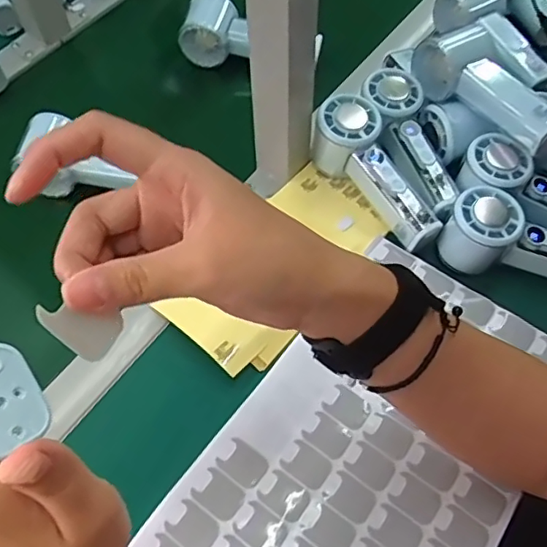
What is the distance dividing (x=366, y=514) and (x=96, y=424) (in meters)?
0.206

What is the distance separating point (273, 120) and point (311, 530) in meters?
0.328

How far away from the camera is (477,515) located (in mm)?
382

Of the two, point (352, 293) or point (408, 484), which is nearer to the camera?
point (352, 293)

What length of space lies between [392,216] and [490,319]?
0.121m

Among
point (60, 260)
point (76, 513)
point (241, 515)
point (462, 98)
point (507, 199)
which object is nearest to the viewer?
point (76, 513)

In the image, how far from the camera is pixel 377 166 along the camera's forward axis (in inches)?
19.63

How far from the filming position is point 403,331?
280mm

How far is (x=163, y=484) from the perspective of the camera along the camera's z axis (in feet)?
1.374

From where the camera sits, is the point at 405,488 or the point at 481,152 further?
the point at 481,152

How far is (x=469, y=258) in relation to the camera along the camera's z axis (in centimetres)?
47.4

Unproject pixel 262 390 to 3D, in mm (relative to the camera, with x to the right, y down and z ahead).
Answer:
(-8, 90, 429)

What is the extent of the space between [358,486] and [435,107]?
34.4 centimetres

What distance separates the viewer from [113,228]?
0.837ft

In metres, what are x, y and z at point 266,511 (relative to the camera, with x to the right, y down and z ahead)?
(-0.005, 0.163, 0.380)

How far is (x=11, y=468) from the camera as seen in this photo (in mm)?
174

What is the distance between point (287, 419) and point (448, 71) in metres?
0.342

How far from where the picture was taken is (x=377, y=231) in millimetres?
516

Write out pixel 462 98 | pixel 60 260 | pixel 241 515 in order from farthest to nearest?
pixel 462 98
pixel 241 515
pixel 60 260

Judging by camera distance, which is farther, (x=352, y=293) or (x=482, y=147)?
(x=482, y=147)

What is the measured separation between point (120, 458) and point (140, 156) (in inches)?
10.51

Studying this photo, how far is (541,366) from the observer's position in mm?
338

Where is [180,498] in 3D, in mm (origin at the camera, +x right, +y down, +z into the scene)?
(-64, 154, 382)
